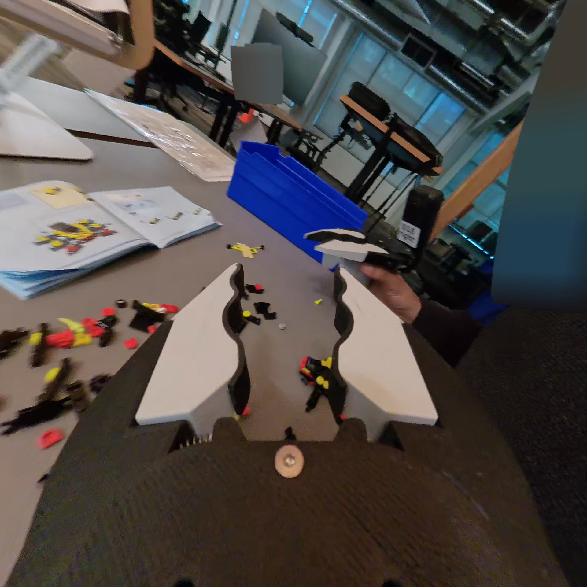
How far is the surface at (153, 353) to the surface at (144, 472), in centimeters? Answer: Roughly 3.7 centimeters.
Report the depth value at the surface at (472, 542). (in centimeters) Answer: Depth: 4.0 centimeters.
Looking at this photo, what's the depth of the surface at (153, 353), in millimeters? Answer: The surface at (153, 353) sits about 79 millimeters away.
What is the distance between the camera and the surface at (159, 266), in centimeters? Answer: 26.7 centimeters.
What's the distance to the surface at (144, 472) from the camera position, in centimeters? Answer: I'd say 4.9 centimeters.
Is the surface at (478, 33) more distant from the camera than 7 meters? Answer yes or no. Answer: No
